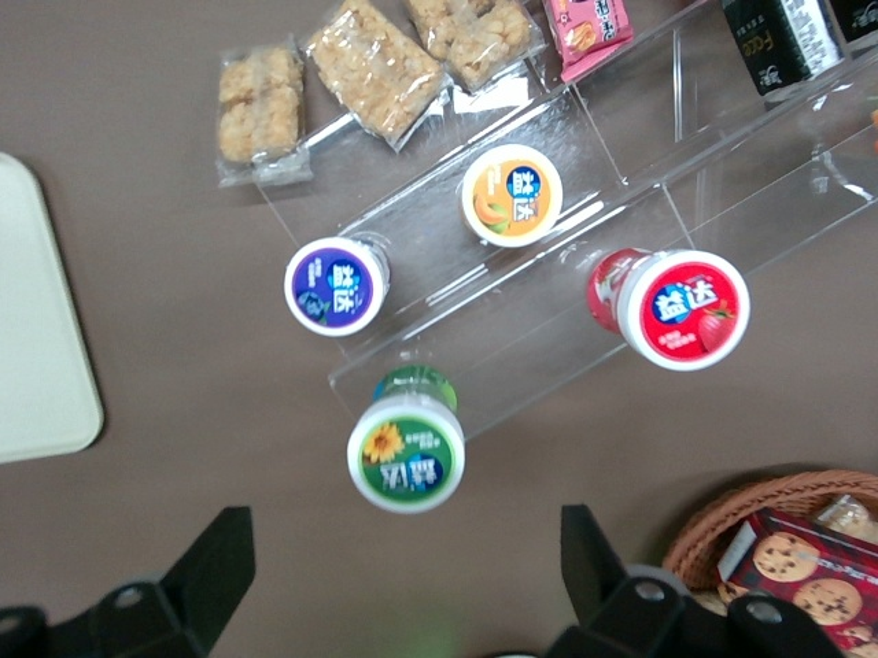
i wonder if the green gum is wider than 7.3 centimetres
(Y/N) N
Out of the cream tray and the green gum, which is closer in? The green gum
